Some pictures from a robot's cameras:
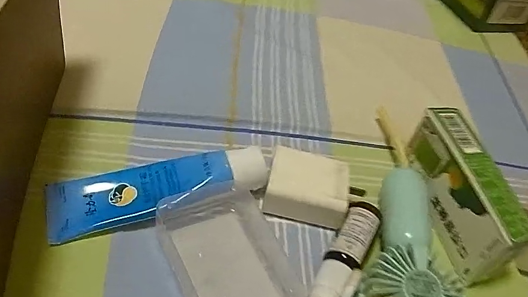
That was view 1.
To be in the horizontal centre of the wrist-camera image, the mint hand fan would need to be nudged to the left.
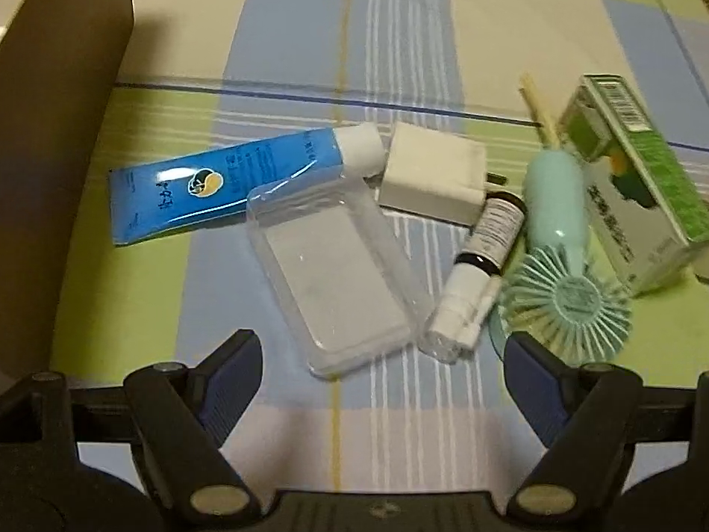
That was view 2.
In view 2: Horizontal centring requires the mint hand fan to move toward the left.
